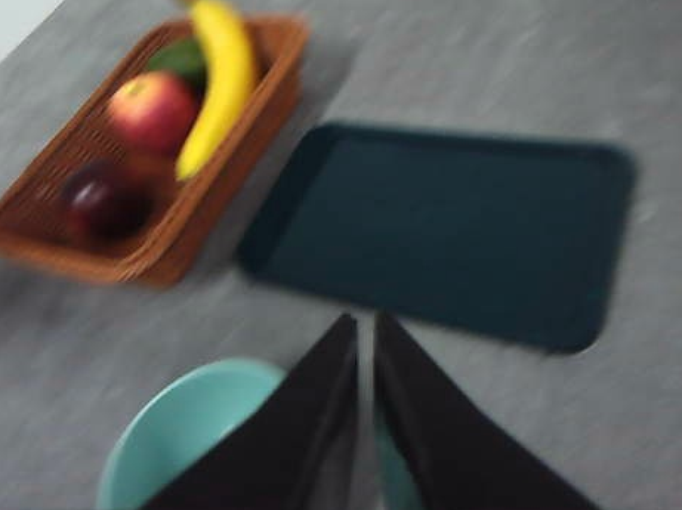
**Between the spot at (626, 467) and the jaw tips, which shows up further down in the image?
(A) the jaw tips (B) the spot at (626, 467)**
(B)

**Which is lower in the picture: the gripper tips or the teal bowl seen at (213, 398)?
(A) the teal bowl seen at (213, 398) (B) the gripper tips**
(A)

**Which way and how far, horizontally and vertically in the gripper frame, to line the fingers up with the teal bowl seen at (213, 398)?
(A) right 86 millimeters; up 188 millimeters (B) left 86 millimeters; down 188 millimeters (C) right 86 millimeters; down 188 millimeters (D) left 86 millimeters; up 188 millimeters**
(B)

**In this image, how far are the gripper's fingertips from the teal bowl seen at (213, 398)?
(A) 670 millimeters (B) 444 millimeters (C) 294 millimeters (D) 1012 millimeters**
(C)

